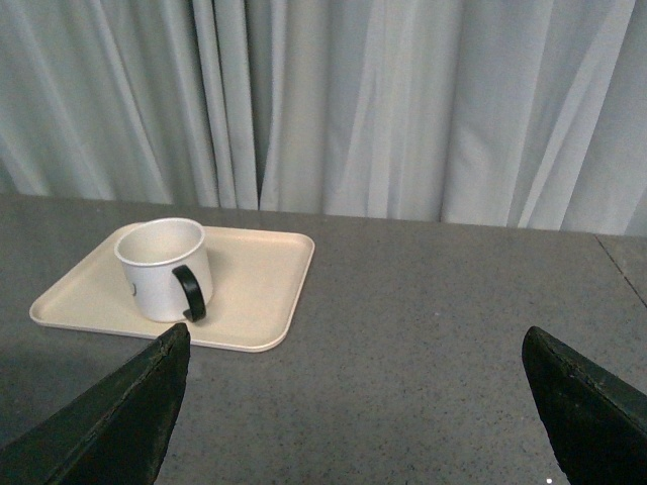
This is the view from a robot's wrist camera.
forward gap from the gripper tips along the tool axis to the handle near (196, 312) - 24.4 centimeters
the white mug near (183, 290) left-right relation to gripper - Left
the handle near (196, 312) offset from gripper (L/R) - Left: 13.8 centimeters
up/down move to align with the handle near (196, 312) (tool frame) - Down: 19.2 centimeters
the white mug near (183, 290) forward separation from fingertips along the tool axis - 25.7 centimeters
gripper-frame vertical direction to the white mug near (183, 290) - Down
